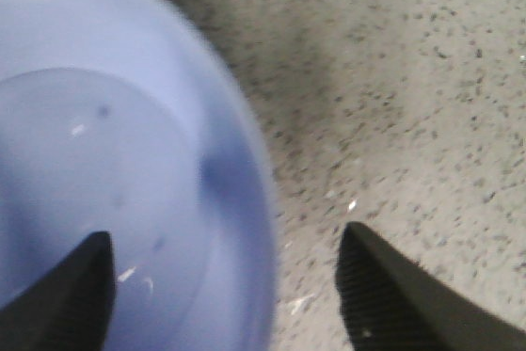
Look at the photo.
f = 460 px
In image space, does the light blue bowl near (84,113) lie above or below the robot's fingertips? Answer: The light blue bowl near (84,113) appears above the robot's fingertips in the photo.
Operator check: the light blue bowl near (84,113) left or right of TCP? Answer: Going by the photo, left.
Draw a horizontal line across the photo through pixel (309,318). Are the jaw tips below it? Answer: No.
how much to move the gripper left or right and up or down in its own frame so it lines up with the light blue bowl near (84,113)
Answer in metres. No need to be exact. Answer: It's 0.05 metres to the left and 0.02 metres up.
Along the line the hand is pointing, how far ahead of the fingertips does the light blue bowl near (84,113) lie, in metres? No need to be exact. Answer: The light blue bowl near (84,113): 0.06 metres.
